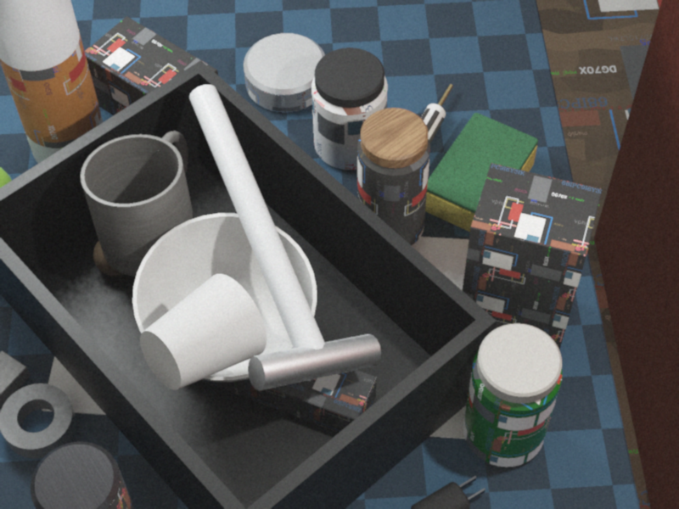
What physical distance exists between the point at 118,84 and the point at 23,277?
27.3 centimetres

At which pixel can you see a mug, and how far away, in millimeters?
(132, 181), 1105 millimeters

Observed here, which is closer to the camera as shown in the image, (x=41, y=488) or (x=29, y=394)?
(x=41, y=488)

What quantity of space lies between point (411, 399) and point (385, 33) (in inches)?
19.94

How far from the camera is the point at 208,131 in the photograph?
1053 mm

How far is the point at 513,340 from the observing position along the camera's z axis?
3.102 feet

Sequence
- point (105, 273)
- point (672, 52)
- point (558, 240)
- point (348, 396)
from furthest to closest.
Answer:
point (672, 52)
point (105, 273)
point (348, 396)
point (558, 240)

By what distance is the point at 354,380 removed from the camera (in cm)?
103.0

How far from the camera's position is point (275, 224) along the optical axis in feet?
3.83

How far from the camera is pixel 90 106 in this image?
1.16m

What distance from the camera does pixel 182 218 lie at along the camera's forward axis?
3.470 ft

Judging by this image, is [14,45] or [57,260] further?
[57,260]

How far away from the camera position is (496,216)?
0.96 meters

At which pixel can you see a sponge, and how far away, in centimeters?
(472, 165), 116.0 centimeters

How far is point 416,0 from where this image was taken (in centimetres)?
133.8

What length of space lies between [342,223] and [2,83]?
44.3cm

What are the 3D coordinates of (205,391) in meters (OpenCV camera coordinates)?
(-0.117, 0.120, 1.067)

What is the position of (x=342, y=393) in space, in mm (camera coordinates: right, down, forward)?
(2, 117, 1023)

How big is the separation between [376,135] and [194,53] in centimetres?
33.2
